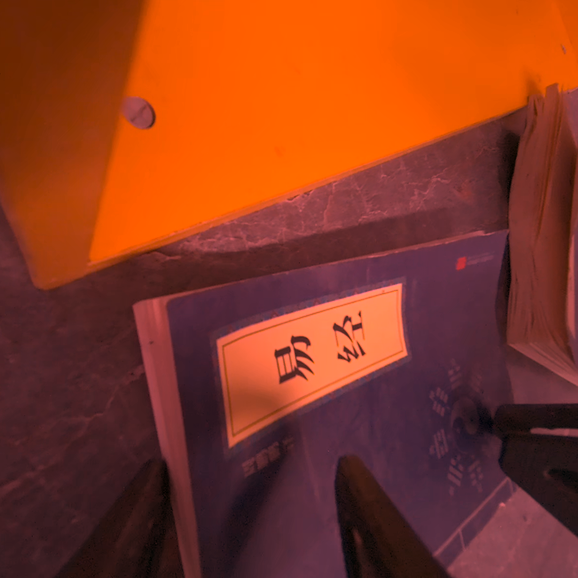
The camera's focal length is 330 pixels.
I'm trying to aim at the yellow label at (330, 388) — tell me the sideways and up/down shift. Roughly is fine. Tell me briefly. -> 32 millimeters to the right and 4 millimeters up.
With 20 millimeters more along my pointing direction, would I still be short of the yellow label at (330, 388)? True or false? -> true
